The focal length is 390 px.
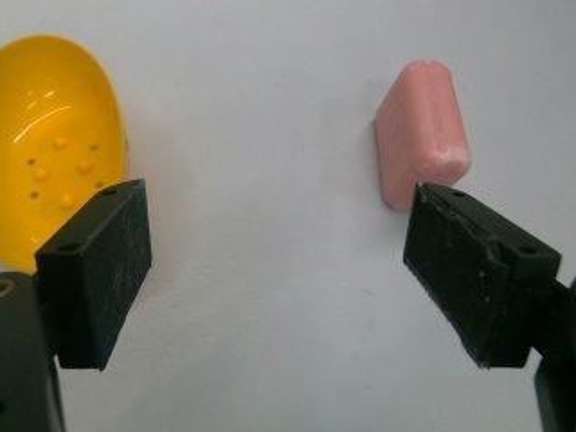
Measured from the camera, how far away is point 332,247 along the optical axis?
0.751 feet

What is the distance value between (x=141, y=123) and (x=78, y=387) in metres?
0.156

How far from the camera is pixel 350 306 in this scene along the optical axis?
0.215 m

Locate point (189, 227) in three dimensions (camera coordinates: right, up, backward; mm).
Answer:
(-56, -7, -217)

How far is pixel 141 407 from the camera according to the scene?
0.570 ft

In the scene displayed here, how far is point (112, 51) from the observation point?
0.868ft

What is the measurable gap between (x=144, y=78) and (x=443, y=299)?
0.790 feet

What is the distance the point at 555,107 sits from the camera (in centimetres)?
31.9

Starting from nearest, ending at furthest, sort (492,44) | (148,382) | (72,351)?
(72,351)
(148,382)
(492,44)

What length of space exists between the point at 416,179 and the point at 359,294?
0.069 metres

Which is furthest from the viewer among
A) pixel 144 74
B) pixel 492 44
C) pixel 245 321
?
pixel 492 44

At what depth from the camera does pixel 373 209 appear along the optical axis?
246mm

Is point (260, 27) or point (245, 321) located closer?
point (245, 321)

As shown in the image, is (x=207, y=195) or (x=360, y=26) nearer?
(x=207, y=195)

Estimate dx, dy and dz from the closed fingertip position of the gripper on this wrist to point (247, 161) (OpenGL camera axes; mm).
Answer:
(-21, 30, -137)

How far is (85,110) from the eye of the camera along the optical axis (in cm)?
20.6

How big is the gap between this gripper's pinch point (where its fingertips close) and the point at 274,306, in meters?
0.112

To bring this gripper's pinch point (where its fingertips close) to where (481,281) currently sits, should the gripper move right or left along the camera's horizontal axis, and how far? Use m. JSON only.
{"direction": "right", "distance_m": 0.044}

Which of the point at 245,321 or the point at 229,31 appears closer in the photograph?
the point at 245,321

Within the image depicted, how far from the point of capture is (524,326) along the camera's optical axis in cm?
7.9

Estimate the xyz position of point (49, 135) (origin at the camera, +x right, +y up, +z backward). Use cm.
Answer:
(-12.8, 4.3, -19.9)

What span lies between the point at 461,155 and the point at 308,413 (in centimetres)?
14.8

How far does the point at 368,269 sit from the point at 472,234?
0.145 metres

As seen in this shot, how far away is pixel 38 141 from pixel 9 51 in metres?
0.045

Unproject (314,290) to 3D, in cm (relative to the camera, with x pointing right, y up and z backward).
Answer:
(1.4, -4.1, -21.5)

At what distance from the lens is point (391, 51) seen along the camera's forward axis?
314mm

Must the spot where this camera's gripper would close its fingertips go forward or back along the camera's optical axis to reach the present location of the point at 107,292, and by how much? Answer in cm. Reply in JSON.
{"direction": "back", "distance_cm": 2.9}
